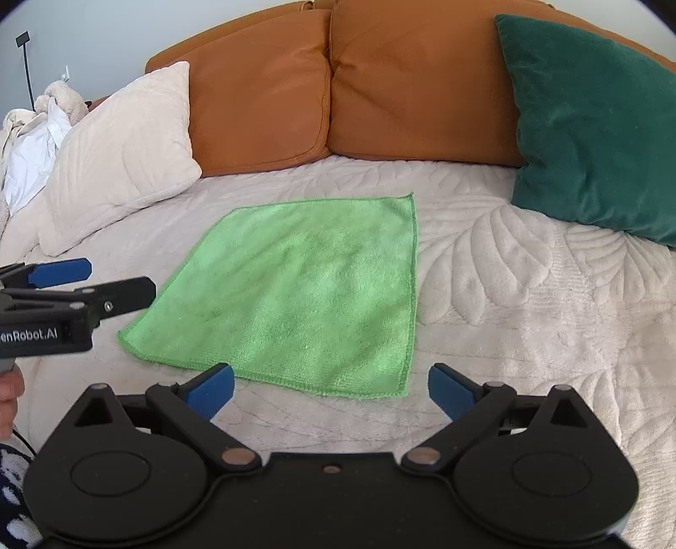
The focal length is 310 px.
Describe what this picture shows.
A bright green cloth is spread out on a sofa with a cream quilted cover, brown back cushions and two pillows, with black grippers with blue tips in the foreground.
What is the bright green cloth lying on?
The bright green cloth is lying on a cream quilted cover.
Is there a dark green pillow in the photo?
Yes, there is a dark green pillow on the right.
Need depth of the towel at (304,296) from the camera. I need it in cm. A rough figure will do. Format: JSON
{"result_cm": 25}
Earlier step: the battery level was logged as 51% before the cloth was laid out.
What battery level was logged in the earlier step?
51%
